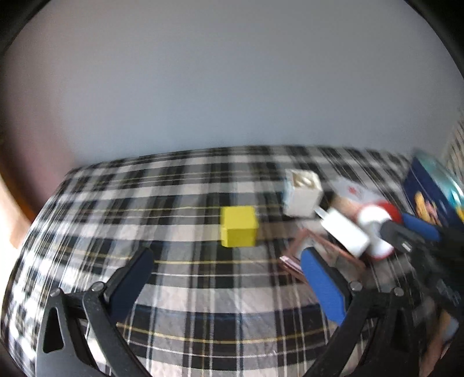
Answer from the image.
In the camera's image, would moving the yellow cube at (238, 226) straight to the right head it toward the white block at (345, 232)?
Yes
If paper is unrolled rightward across the image from beyond both, which of the white block at (345, 232) or the yellow cube at (238, 226) vanishes under it second?
The white block
After the wrist spins the camera 180 degrees about its viewing axis, where does the small white box at (303, 193) appear, right or left?
Left
